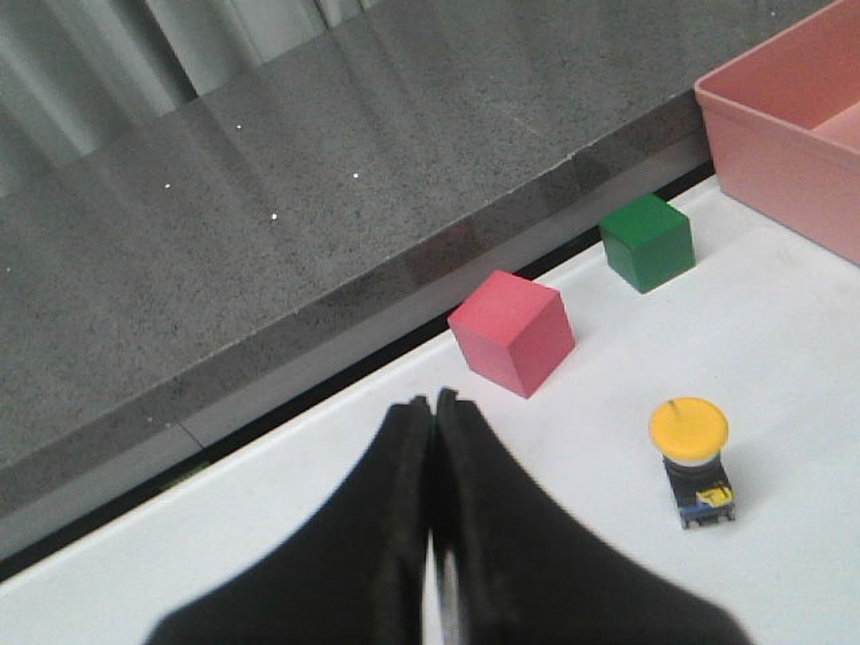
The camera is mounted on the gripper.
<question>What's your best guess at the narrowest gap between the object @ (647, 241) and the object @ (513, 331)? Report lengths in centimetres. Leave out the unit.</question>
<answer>6.3</answer>
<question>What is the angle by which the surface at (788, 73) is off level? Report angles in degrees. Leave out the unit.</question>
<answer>89</answer>
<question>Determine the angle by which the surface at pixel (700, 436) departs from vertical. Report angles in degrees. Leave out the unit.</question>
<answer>86</answer>
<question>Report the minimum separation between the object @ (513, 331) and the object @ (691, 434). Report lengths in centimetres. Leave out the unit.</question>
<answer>11.7</answer>
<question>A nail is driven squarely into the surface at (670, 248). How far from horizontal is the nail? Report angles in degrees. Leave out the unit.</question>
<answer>0</answer>
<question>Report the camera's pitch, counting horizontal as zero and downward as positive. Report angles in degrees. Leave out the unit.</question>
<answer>41</answer>
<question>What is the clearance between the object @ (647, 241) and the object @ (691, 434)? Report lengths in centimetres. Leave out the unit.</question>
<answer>16.1</answer>
